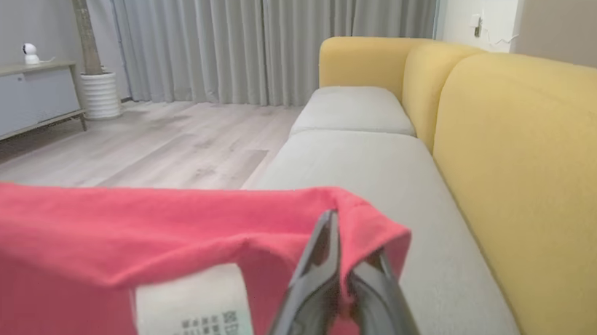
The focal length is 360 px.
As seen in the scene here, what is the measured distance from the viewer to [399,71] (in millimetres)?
2450

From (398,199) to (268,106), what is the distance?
2.85m

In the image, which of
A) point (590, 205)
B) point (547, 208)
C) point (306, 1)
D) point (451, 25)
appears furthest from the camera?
point (306, 1)

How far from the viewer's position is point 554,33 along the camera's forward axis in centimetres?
108.7

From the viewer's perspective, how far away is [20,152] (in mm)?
2400

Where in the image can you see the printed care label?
(194, 330)

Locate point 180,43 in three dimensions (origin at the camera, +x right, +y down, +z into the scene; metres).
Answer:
(-1.112, -1.175, 3.641)

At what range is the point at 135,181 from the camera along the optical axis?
1.92 meters

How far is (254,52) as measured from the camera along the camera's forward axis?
3526mm

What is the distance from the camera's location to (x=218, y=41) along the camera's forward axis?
11.666ft

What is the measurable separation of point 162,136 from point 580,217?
2652 mm

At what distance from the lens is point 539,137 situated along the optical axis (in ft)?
1.81

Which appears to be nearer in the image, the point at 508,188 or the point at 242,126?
the point at 508,188

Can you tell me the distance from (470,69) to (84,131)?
2.75 meters

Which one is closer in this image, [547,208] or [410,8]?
[547,208]

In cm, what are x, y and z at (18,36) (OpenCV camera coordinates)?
(-190.0, -89.0, 266.5)

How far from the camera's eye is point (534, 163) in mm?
554

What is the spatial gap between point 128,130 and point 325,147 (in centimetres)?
215.1
